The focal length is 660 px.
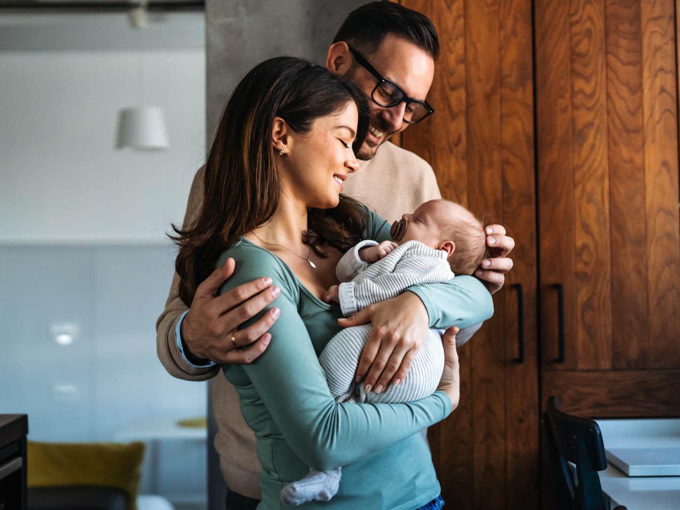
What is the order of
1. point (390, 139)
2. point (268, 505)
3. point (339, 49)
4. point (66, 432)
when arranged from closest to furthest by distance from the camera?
point (268, 505), point (339, 49), point (390, 139), point (66, 432)

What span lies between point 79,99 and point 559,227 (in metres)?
4.51

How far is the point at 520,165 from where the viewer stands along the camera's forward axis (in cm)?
203

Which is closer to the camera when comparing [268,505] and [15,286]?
[268,505]

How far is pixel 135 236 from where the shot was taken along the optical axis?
5332 mm

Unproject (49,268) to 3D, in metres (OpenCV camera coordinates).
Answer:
(-2.31, 0.11, 5.18)

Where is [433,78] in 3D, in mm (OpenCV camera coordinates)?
(288, -543, 2031)

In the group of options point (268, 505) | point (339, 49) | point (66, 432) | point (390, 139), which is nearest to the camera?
point (268, 505)

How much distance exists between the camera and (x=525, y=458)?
203cm

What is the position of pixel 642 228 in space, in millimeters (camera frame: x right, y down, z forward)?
(937, -83, 2056)

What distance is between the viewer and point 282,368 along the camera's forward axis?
0.96m

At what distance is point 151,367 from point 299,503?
4459mm

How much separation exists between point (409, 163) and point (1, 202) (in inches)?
180

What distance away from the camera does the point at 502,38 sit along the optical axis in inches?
79.8

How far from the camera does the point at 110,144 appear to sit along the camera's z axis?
531cm

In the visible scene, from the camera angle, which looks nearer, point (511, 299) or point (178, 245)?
point (178, 245)

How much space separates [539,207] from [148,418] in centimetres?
406

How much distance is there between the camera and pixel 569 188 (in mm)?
2047

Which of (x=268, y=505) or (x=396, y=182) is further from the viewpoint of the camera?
(x=396, y=182)

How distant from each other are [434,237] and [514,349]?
0.82 m

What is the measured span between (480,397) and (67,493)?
7.69ft

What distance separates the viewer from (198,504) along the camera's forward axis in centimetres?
506

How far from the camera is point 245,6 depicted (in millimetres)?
2227
